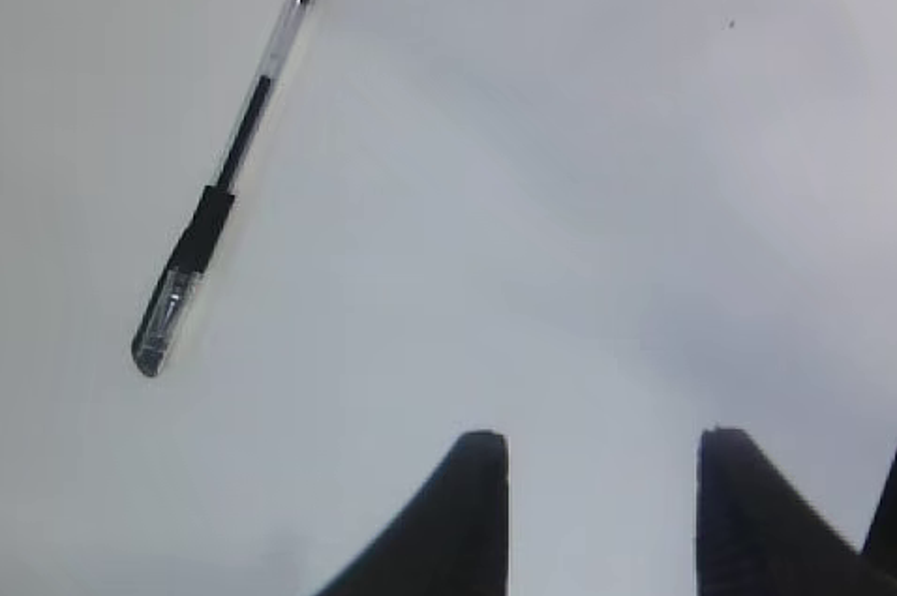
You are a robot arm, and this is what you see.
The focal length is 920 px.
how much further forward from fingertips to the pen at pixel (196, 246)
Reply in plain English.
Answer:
Something like 7.8 inches.
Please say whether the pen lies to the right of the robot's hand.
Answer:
No
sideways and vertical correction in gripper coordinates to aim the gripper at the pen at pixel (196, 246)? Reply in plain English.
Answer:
It's 5.5 inches left and 1.6 inches down in the gripper's frame.
